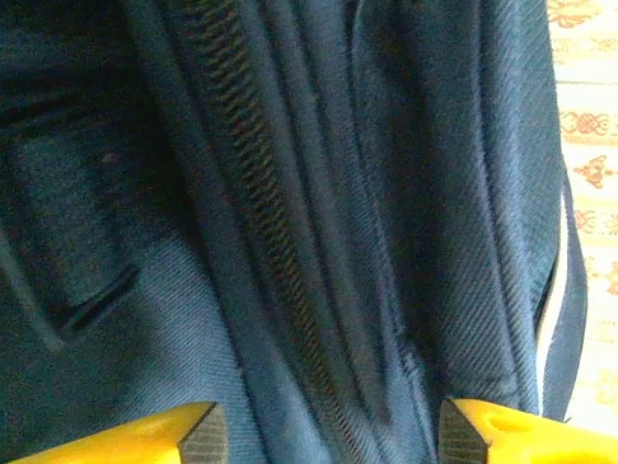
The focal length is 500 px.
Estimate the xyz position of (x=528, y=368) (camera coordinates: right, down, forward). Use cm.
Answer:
(4.2, 2.6, 9.2)

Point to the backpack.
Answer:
(298, 190)

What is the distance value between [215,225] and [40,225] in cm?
2.8

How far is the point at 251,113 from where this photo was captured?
0.258ft

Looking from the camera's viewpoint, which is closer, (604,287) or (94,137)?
(94,137)

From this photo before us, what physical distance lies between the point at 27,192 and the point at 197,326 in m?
0.040

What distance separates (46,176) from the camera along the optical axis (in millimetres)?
81

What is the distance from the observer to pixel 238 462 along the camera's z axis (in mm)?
111

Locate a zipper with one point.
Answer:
(260, 190)

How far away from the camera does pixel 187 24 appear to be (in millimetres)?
74

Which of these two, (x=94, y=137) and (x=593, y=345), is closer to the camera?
(x=94, y=137)

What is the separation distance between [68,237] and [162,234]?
0.017 metres

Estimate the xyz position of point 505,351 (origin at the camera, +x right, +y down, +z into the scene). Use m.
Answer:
(0.037, 0.022, 0.091)

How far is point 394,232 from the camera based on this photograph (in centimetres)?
9.6

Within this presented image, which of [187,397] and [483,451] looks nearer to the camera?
[483,451]

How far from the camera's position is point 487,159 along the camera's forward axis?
0.084 metres

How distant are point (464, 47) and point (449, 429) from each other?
0.217ft

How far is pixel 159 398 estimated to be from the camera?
97 millimetres

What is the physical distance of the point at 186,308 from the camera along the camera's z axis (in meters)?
0.099
